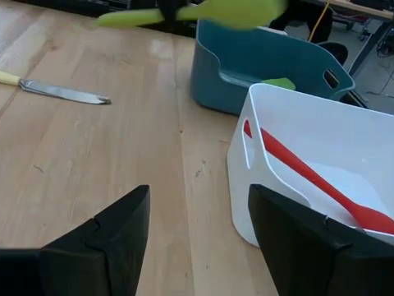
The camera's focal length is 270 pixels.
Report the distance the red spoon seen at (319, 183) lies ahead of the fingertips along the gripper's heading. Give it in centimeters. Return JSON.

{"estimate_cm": 14.2}

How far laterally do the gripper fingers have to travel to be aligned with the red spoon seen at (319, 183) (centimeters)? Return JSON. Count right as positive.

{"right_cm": 13.7}

